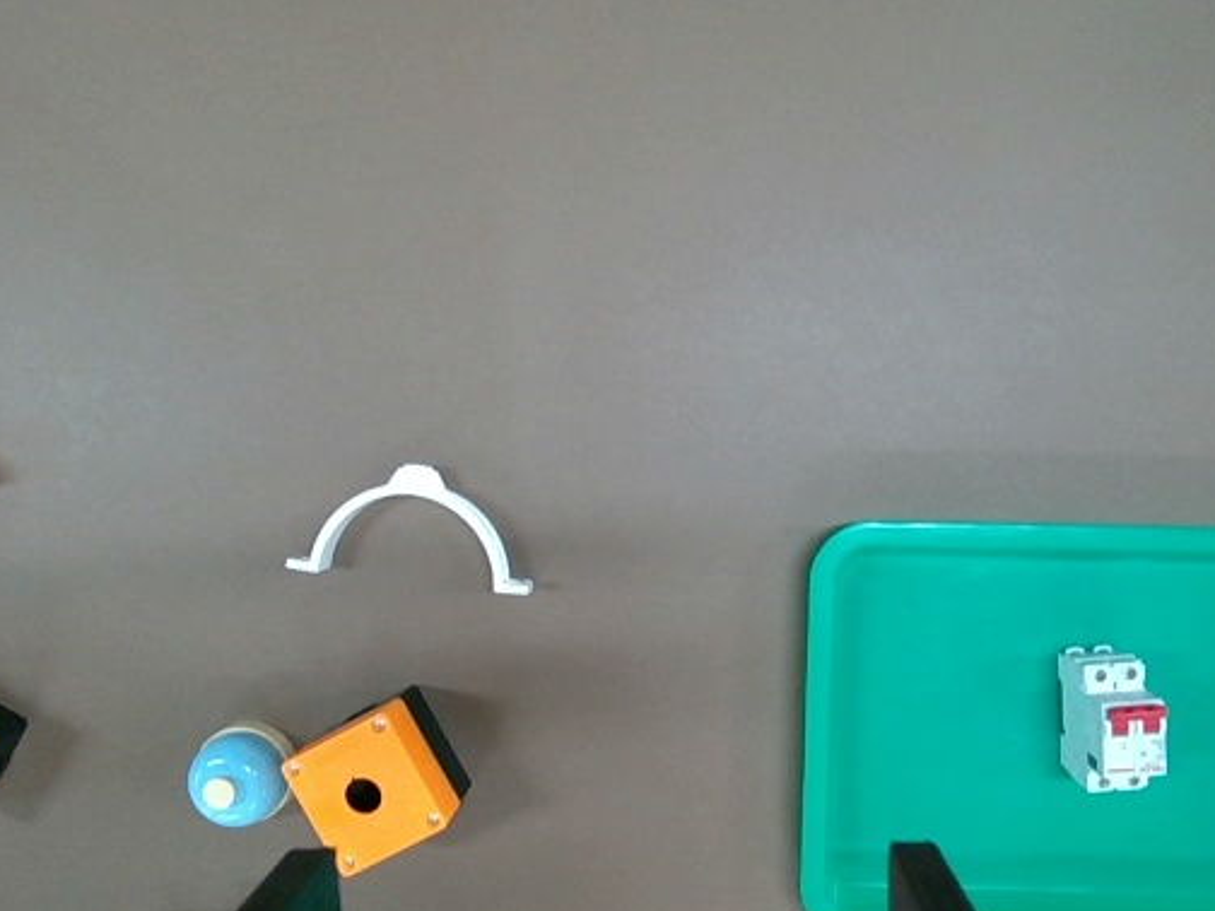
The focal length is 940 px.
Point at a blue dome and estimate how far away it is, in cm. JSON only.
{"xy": [235, 774], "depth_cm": 56.4}
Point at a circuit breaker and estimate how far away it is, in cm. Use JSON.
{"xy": [1110, 716], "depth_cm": 51.7}
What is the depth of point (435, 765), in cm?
55.3
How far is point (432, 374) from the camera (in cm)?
57.7
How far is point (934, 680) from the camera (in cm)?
58.6
